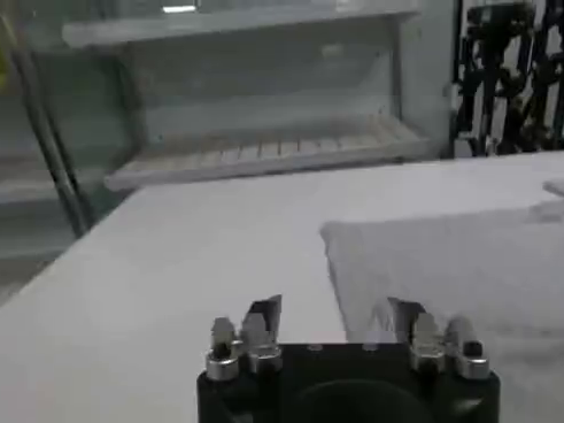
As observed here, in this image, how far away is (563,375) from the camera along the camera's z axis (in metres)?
0.250

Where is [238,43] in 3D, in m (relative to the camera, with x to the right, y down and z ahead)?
(-0.141, -0.557, 1.274)

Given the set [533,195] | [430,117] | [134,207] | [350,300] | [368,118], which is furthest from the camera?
[368,118]

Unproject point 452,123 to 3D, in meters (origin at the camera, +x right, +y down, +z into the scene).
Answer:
(0.420, -0.217, 0.903)

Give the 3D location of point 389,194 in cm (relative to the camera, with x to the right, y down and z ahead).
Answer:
(16.9, -2.6, 58.0)

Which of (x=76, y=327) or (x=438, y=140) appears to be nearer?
(x=76, y=327)

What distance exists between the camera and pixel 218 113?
1360 mm

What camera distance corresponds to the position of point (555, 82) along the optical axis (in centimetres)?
109.6

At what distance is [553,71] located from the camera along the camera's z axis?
108.1cm

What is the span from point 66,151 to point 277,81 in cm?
69.8

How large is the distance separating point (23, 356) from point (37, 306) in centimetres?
8.2

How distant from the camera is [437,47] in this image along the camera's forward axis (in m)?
0.925

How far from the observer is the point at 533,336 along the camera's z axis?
0.935 ft

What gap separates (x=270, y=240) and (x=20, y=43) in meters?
0.753

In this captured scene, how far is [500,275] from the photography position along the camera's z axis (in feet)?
1.195

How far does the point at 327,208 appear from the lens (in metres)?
0.559

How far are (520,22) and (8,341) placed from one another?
47.34 inches

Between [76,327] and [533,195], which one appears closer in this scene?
[76,327]

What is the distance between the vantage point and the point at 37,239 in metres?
1.282

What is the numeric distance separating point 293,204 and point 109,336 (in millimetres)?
317

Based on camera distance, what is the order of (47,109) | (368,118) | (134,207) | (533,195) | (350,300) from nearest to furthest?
1. (350,300)
2. (533,195)
3. (134,207)
4. (47,109)
5. (368,118)

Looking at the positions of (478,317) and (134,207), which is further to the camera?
(134,207)

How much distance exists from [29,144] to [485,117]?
150.6cm
